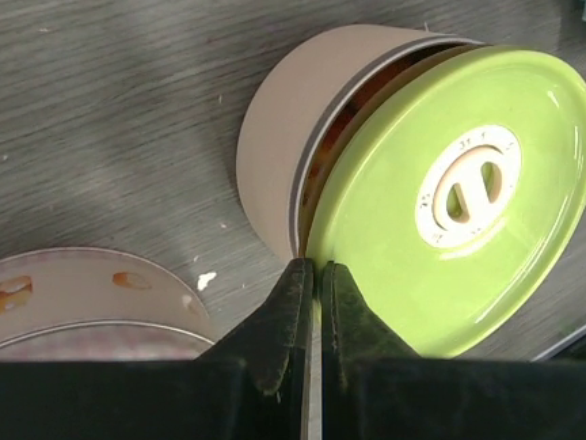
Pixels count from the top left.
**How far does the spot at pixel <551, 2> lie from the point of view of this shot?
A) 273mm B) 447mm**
A

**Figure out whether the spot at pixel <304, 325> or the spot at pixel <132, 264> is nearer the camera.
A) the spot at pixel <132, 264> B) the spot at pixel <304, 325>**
B

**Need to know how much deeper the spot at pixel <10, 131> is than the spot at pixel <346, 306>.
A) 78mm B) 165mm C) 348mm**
A

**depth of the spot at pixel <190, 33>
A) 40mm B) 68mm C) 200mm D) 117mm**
C

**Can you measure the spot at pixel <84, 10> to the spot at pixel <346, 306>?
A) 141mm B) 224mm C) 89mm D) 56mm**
A

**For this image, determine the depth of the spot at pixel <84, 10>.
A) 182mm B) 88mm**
A

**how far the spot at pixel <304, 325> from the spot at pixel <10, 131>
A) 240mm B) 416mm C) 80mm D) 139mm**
D

